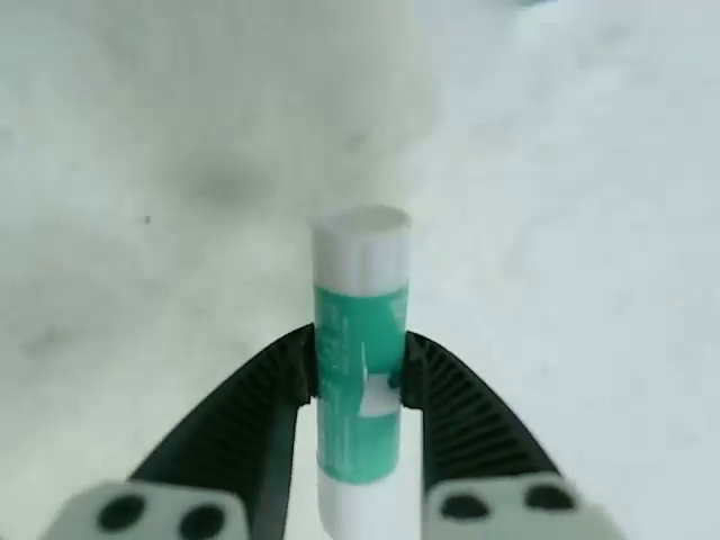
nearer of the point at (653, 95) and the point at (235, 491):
point at (235, 491)
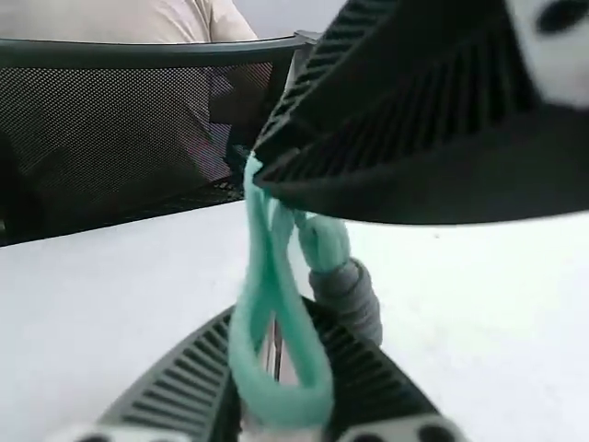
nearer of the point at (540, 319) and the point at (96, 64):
point at (540, 319)
